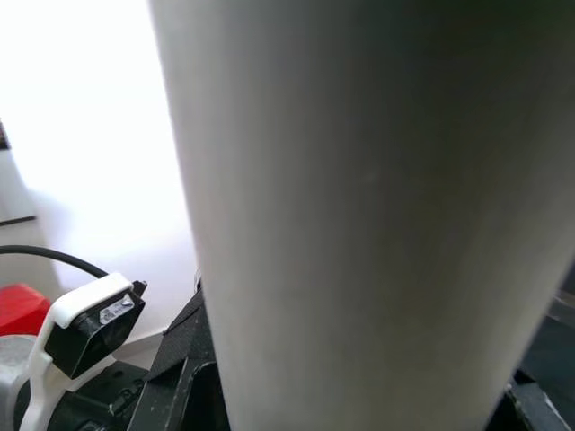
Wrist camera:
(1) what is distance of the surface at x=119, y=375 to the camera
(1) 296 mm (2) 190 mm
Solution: 2
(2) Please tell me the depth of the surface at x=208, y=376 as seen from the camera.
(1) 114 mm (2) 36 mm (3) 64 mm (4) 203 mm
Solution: 3
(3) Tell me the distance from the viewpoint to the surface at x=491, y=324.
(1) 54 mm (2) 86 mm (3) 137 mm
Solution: 1
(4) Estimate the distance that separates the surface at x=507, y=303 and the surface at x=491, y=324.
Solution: 4 mm
